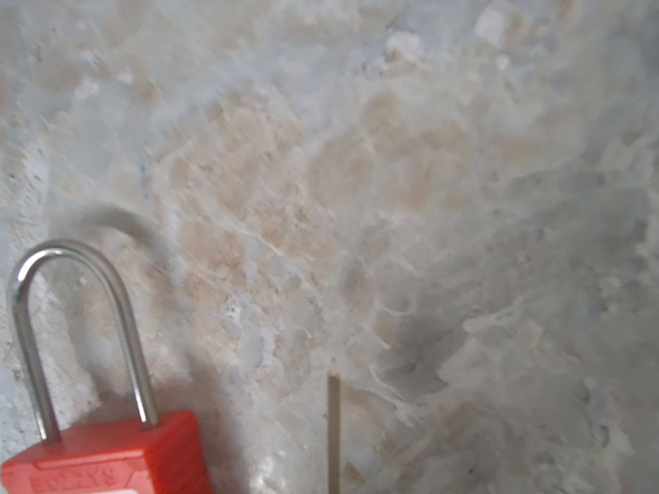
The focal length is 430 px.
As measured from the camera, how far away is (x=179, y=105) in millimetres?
98

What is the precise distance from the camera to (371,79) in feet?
0.300

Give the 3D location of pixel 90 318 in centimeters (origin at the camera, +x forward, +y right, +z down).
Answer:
(10.3, -5.9, 1.7)

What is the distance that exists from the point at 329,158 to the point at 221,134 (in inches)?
0.94

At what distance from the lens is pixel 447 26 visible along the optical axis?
0.292 ft

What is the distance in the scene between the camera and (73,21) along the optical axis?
0.334ft

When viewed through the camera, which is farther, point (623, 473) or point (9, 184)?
point (9, 184)

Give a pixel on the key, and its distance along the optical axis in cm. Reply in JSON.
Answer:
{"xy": [333, 443], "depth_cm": 9.4}

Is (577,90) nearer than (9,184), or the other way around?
(577,90)

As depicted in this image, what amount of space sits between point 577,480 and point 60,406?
12.4 centimetres

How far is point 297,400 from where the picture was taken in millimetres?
95

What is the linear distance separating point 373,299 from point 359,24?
5.1cm

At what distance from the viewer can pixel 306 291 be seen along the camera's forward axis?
0.094 m

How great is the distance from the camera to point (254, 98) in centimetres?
9.5

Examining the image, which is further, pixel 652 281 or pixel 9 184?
pixel 9 184

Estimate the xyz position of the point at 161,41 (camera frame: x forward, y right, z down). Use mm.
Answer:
(99, -36, -40)

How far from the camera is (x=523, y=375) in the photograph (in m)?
0.087
